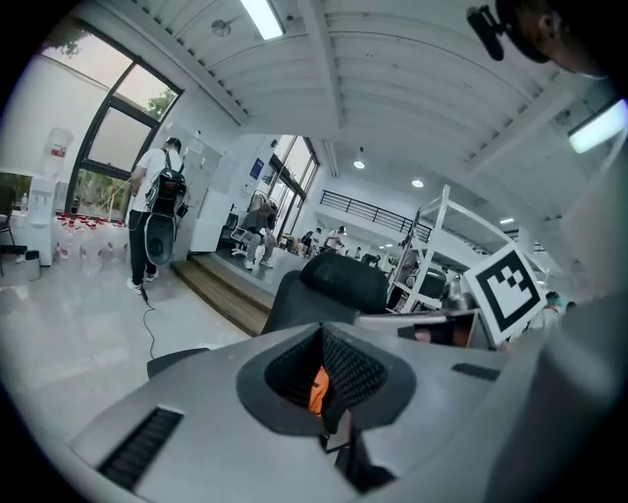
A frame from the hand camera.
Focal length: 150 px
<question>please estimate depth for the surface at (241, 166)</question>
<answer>9 ft, roughly.</answer>
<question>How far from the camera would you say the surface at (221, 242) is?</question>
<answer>Estimated at 9 ft.</answer>
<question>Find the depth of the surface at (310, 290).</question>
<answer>Close to 2 ft.</answer>
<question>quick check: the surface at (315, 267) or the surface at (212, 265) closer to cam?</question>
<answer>It's the surface at (315, 267).</answer>
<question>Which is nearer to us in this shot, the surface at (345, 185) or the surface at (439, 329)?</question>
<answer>Looks like the surface at (439, 329).</answer>
